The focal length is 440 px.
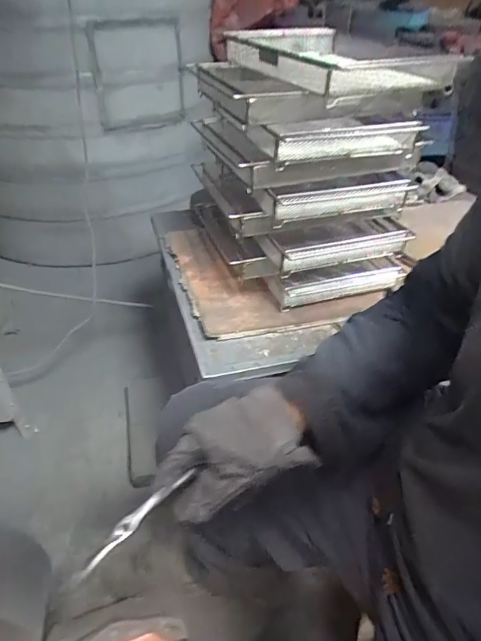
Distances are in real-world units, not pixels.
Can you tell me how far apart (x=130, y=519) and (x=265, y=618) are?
63.0cm

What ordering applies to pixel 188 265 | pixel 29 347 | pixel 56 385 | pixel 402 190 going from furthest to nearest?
1. pixel 29 347
2. pixel 56 385
3. pixel 188 265
4. pixel 402 190

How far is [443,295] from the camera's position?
0.454m

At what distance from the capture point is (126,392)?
3.930ft

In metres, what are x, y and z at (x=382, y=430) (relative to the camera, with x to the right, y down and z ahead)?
(0.148, 0.115, 0.458)

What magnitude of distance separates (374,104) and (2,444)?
1.070 meters

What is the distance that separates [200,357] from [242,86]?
48.2 cm

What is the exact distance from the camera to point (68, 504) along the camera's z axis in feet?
3.249

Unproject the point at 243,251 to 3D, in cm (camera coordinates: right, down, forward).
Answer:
(0.5, -11.7, 73.9)

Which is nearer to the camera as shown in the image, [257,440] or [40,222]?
[257,440]

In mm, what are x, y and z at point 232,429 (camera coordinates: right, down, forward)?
(-7, 93, 375)

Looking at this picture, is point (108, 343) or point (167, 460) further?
point (108, 343)

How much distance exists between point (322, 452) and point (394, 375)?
0.110 meters

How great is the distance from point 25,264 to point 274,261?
1304 millimetres

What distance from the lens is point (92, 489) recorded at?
41.22 inches

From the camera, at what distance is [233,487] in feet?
1.185

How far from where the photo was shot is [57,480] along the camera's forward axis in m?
1.032

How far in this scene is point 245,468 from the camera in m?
0.363

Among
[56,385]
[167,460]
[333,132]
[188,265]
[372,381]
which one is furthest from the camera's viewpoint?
[56,385]

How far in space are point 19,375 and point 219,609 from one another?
771 mm

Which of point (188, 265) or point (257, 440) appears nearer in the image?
point (257, 440)

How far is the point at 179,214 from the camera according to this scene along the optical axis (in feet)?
3.649

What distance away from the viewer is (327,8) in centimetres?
229.2
